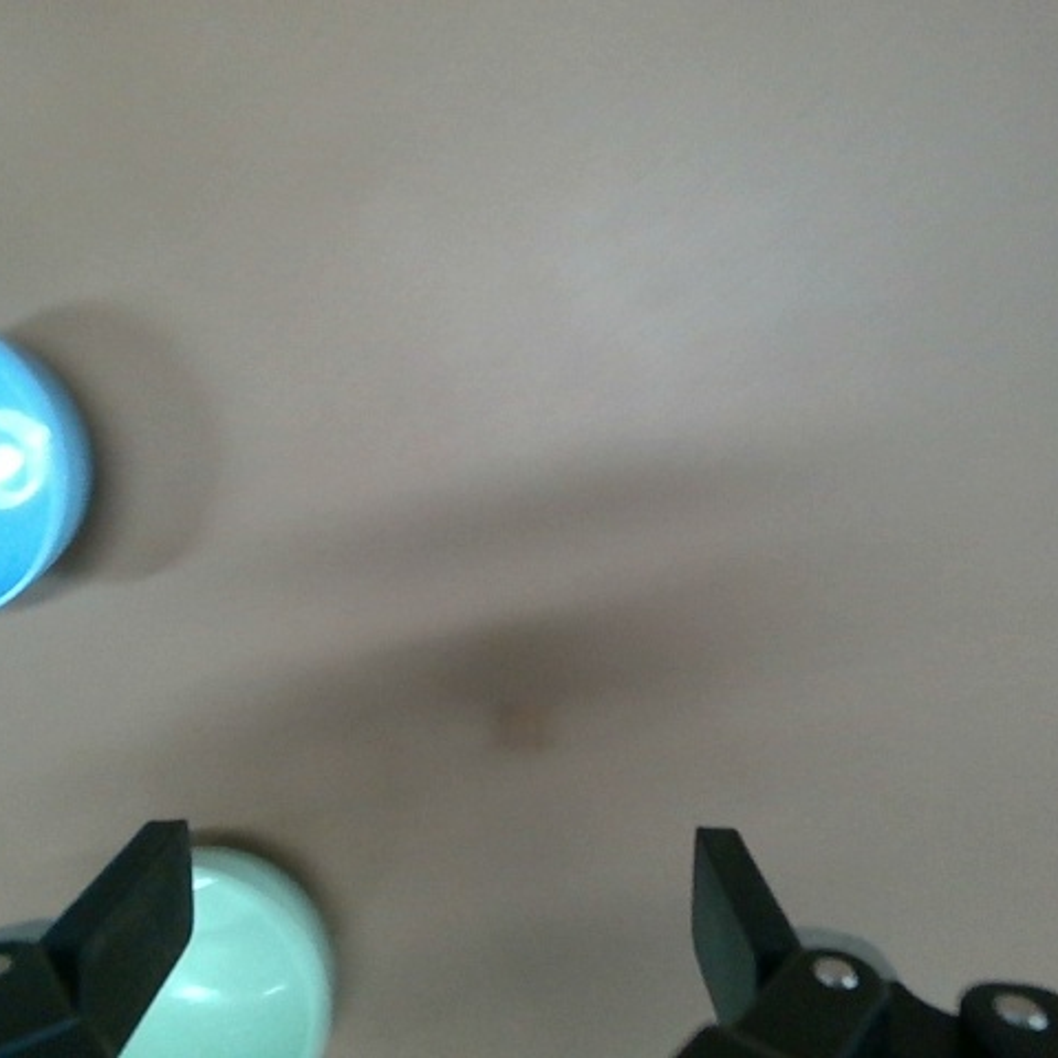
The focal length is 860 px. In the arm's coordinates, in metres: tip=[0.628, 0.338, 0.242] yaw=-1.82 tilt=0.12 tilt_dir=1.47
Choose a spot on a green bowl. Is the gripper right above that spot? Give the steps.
Green bowl: pixel (236, 981)
Going straight down, the gripper lands at: (536, 593)
Gap right in the image: about -0.152 m
Gap up in the image: about -0.199 m
Image right, in the arm's axes = (cos(yaw), sin(yaw)) = (cos(-1.82), sin(-1.82)) = (-0.247, -0.969)
Image up, in the arm's axes = (-sin(yaw), cos(yaw)) = (0.969, -0.247)
Move = gap right * image right + gap up * image up = -0.152 * (-0.247, -0.969) + (-0.199) * (0.969, -0.247) = (-0.155, 0.196) m
Target = tip + move = (0.628, 0.338) + (-0.155, 0.196) = (0.473, 0.534) m
Distance to move = sqrt((-0.155)^2 + 0.196^2) = 0.250 m
Lined up (within 0.02 m)? 0.250 >= 0.02, so no
